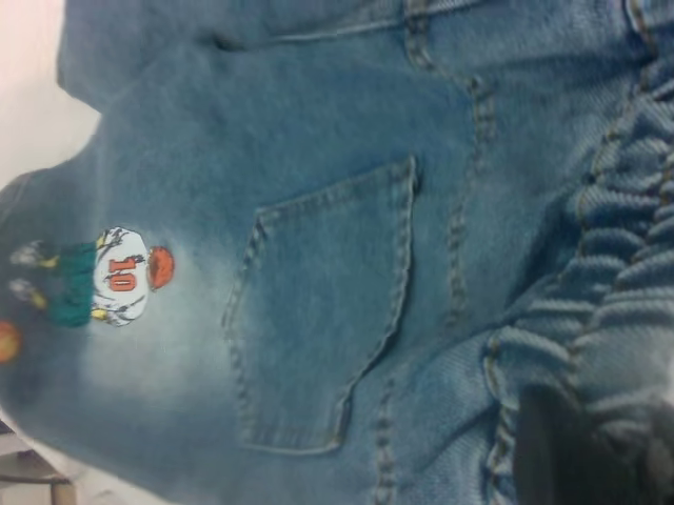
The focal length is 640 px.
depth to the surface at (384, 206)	27.0 centimeters
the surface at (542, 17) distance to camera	20.8 centimeters
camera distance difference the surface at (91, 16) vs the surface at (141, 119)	6.2 centimeters
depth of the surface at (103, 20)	44.7 centimeters
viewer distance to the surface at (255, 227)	33.6 centimeters
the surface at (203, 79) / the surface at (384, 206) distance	14.5 centimeters
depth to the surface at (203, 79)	35.1 centimeters
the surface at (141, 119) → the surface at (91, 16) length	12.0 centimeters
